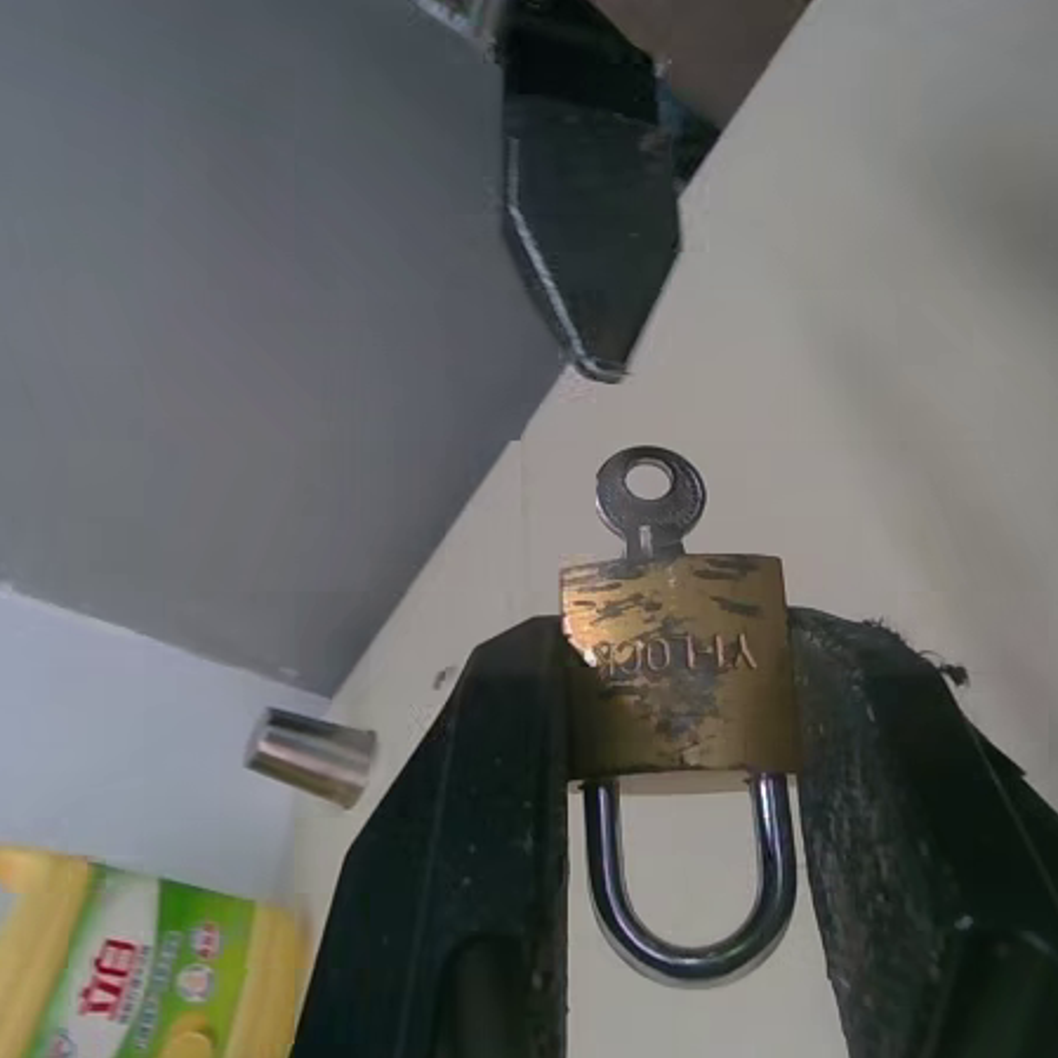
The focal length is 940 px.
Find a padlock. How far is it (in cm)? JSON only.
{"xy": [682, 684], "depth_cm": 9.0}
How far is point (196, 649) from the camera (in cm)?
75.6
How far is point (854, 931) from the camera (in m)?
0.076
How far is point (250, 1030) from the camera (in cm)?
49.6
